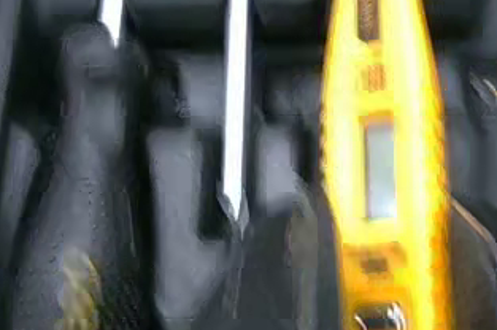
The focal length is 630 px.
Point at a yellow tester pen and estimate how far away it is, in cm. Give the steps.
Position in the image: (381, 178)
Endpoints: (324, 175), (446, 167)
Size in pixels = √((446 - 324)² + (175 - 167)²) = 122 px
True size ≈ 1.8 cm
Distance = focal length × true size / size in pixels = 630 × 1.8 / 122 = 9.3 cm
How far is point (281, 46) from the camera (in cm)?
11.9
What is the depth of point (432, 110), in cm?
9.6
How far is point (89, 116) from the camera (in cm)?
10.3
